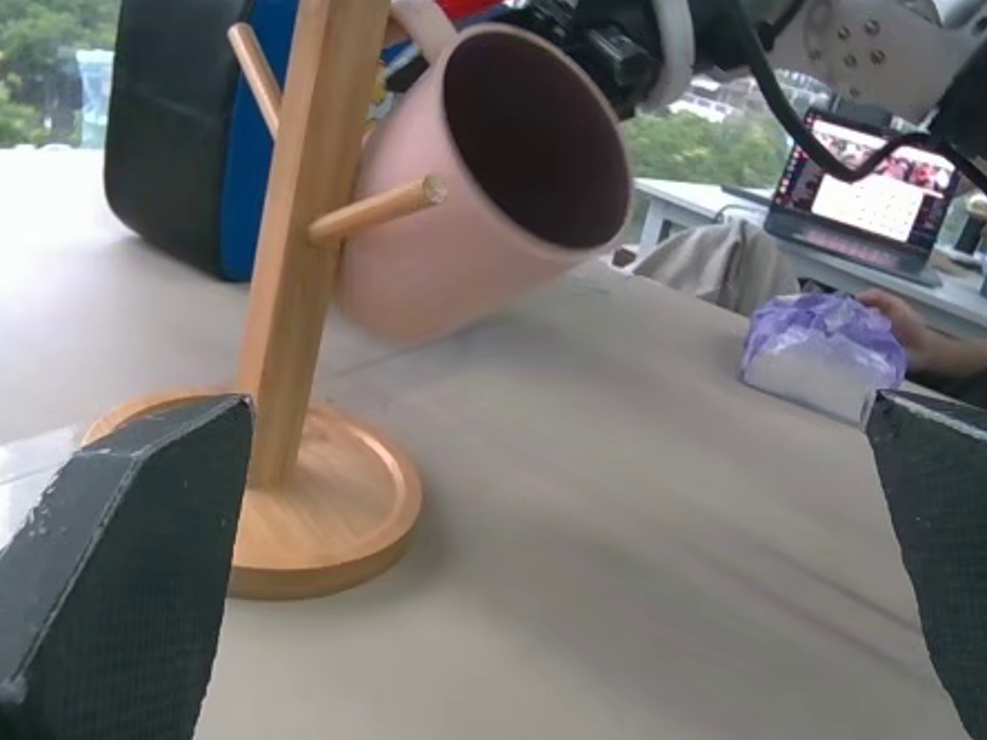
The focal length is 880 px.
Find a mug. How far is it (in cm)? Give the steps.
Pixel: (450, 272)
Endpoints: (465, 323), (526, 34)
Span in the image = √((526 - 465)² + (323 - 34)²) = 295 px
True span ≈ 9.7 cm
Distance from the camera = focal length × true span / span in the image = 880 × 9.7 / 295 = 28.9 cm
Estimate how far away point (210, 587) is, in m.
0.084
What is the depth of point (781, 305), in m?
0.673
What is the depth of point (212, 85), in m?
0.429
